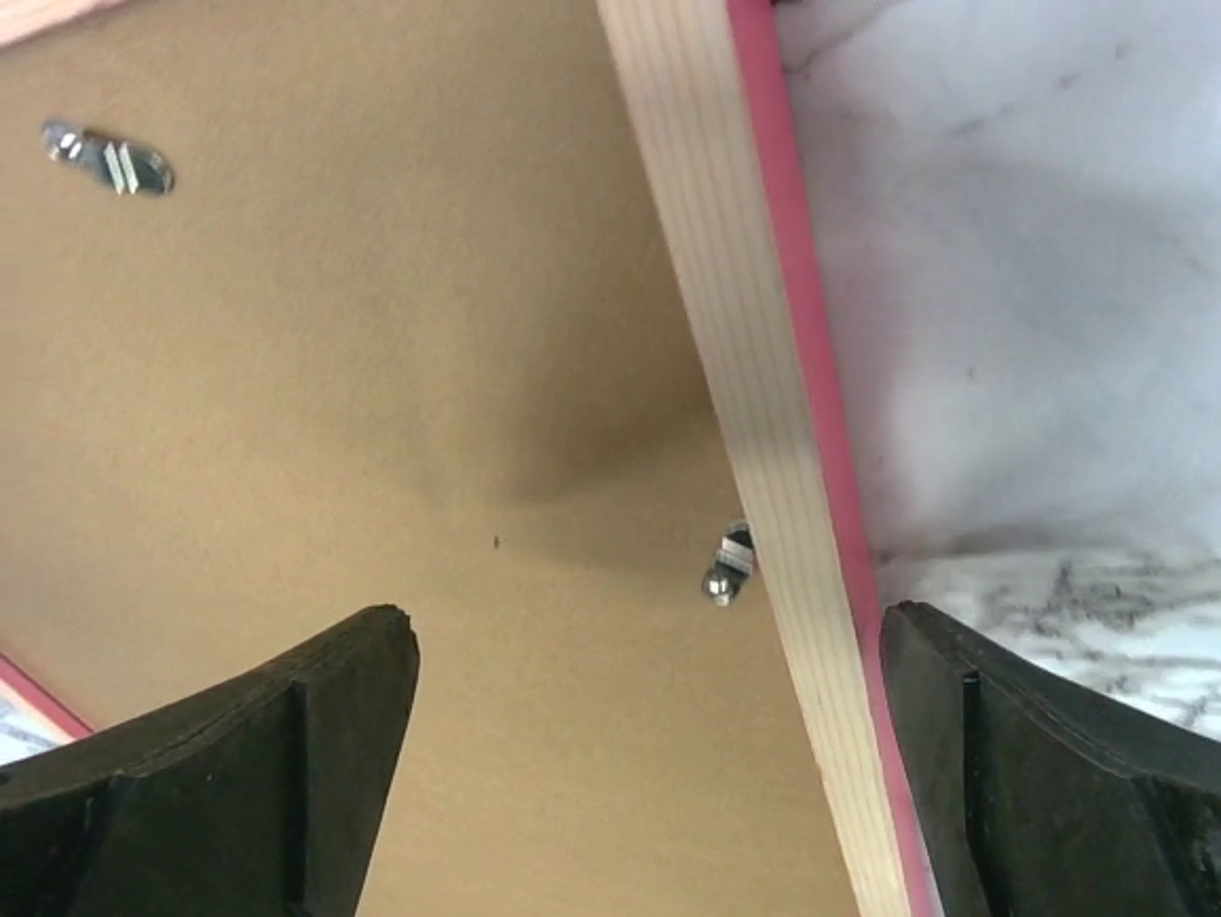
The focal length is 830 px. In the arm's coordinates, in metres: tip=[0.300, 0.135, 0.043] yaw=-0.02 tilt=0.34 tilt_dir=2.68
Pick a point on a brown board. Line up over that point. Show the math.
Brown board: at (383, 364)
Going straight down, the gripper lands at: (689, 529)
Offset right in the picture ≈ -0.064 m
Offset up in the picture ≈ 0.027 m
Picture right, in the arm's axes = (cos(yaw), sin(yaw)) = (cos(-0.02), sin(-0.02)) = (1.000, -0.020)
Picture up, in the arm's axes = (-sin(yaw), cos(yaw)) = (0.020, 1.000)
Move = offset right × picture right + offset up × picture up = -0.064 × (1.000, -0.020) + 0.027 × (0.020, 1.000) = (-0.063, 0.028) m
Target = tip + move = (0.300, 0.135) + (-0.063, 0.028) = (0.237, 0.163) m
Distance to move = √((-0.063)² + 0.028²) = 0.069 m
Lined up before the move (within 0.02 m)? 0.069 ≥ 0.02, so no
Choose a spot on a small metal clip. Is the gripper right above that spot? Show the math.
Small metal clip: at (129, 167)
Going straight down, the gripper lands at: (689, 529)
Offset right in the picture ≈ -0.107 m
Offset up in the picture ≈ 0.062 m
Picture right, in the arm's axes = (cos(yaw), sin(yaw)) = (cos(-0.02), sin(-0.02)) = (1.000, -0.020)
Picture up, in the arm's axes = (-sin(yaw), cos(yaw)) = (0.020, 1.000)
Move = offset right × picture right + offset up × picture up = -0.107 × (1.000, -0.020) + 0.062 × (0.020, 1.000) = (-0.106, 0.064) m
Target = tip + move = (0.300, 0.135) + (-0.106, 0.064) = (0.194, 0.199) m
Distance to move = √((-0.106)² + 0.064²) = 0.124 m
Lined up (within 0.02 m)? 0.124 ≥ 0.02, so no
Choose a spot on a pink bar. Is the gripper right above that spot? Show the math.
Pink bar: at (856, 569)
Going straight down, the gripper lands at: (689, 529)
Offset right in the picture ≈ 0.034 m
Offset up in the picture ≈ 0.005 m (measured parallel to the ground, though from here the point appears below the landing spot)
Picture right, in the arm's axes = (cos(yaw), sin(yaw)) = (cos(-0.02), sin(-0.02)) = (1.000, -0.020)
Picture up, in the arm's axes = (-sin(yaw), cos(yaw)) = (0.020, 1.000)
Move = offset right × picture right + offset up × picture up = 0.034 × (1.000, -0.020) + 0.005 × (0.020, 1.000) = (0.034, 0.004) m
Target = tip + move = (0.300, 0.135) + (0.034, 0.004) = (0.334, 0.139) m
Distance to move = √(0.034² + 0.004²) = 0.034 m
Lined up (within 0.02 m)? 0.034 ≥ 0.02, so no
